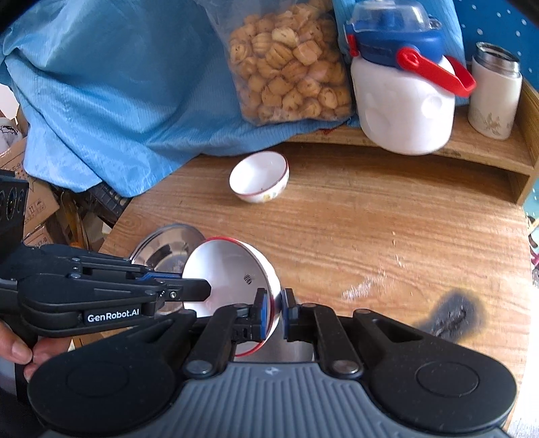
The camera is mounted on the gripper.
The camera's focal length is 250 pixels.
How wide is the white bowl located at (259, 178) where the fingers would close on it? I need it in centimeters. 8.3 cm
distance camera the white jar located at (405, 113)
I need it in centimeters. 18.4 cm
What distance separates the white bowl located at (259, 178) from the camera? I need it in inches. 14.3 in
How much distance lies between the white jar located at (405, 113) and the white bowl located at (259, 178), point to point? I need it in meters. 0.229 m
